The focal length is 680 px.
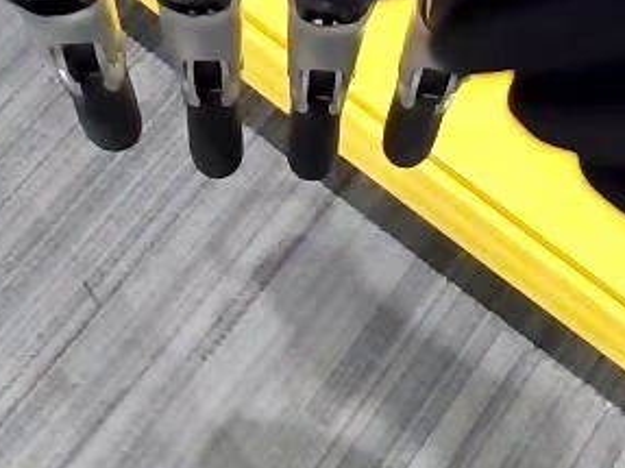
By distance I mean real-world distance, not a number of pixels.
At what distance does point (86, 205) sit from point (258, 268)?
6.61 inches

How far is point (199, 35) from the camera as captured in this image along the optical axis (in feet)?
0.472

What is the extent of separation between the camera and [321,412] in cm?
59.3

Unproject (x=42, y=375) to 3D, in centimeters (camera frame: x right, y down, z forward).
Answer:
(-23.6, 12.4, 57.9)

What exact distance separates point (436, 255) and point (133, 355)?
293 mm

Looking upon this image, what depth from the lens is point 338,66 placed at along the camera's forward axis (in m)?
0.159

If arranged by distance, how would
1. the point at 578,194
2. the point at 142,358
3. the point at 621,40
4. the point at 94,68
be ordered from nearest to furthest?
1. the point at 621,40
2. the point at 94,68
3. the point at 578,194
4. the point at 142,358

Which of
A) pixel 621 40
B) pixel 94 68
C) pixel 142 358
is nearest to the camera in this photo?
pixel 621 40

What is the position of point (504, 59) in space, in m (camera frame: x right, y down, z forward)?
(0.020, -0.018, 0.077)

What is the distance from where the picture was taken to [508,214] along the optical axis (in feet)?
1.459

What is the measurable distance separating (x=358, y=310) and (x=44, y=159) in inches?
12.65

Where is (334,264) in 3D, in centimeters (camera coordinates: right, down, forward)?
(1.9, 3.0, 63.5)

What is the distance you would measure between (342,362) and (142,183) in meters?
0.249

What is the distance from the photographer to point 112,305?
60.4 cm

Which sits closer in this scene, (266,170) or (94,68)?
(94,68)

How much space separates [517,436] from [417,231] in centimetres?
20.8

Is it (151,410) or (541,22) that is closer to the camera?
(541,22)

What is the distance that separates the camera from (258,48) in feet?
1.558

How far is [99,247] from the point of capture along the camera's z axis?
61.9 centimetres

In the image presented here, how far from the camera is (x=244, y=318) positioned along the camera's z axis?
2.008ft

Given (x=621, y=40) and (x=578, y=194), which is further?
(x=578, y=194)

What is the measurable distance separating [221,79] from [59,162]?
1.727 ft

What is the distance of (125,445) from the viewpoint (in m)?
0.568
